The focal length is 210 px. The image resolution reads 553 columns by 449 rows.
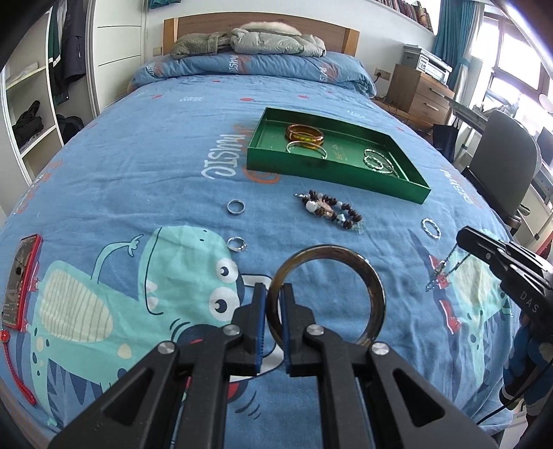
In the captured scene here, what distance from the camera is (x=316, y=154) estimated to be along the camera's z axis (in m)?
0.346

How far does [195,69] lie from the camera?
916 mm

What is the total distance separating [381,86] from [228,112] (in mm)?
1877

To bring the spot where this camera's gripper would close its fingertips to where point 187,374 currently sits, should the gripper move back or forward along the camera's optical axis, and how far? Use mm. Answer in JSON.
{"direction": "back", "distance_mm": 68}

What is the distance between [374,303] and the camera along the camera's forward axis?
110 millimetres

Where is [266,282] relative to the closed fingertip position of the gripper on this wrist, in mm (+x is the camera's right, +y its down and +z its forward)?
(-6, 11, 60)

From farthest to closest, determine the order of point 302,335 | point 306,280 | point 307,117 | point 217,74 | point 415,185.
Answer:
point 217,74
point 307,117
point 415,185
point 306,280
point 302,335

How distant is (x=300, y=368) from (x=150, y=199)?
0.255 m

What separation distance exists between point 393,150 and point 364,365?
1.545ft

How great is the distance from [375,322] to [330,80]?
4.619ft

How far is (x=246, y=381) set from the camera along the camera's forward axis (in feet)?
0.449

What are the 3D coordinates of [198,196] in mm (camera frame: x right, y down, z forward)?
(-93, -45, 247)

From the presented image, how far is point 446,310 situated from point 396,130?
0.663m

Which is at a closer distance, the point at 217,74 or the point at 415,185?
the point at 415,185

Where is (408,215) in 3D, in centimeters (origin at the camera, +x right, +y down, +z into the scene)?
(20.1, -2.6, 27.1)

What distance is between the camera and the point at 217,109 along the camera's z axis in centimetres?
47.0

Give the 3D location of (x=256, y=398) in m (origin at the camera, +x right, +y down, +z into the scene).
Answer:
(-0.014, 0.130, 0.128)

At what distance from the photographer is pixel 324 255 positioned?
13.4 centimetres

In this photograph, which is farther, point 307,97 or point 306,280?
point 307,97

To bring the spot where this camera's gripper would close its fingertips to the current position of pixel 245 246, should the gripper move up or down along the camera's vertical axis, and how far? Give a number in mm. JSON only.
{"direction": "up", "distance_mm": 21}

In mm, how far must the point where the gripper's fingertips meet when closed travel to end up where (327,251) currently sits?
42

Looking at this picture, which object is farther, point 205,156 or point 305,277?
point 205,156

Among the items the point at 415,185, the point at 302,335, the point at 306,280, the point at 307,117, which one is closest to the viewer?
the point at 302,335

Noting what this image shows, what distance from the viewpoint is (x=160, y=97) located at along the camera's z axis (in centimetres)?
57.9

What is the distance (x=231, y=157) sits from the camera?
0.307 metres

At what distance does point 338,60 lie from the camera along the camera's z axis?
3.323 ft

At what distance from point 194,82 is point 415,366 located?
1186 mm
